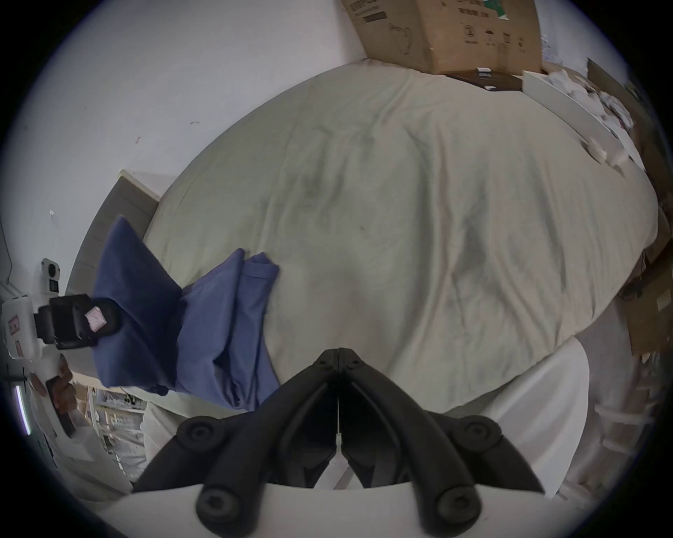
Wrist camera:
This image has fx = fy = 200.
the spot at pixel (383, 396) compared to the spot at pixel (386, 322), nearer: The spot at pixel (383, 396)
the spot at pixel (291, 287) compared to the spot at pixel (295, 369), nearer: The spot at pixel (295, 369)
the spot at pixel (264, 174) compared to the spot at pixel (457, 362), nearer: The spot at pixel (457, 362)
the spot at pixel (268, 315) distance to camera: 0.198 m
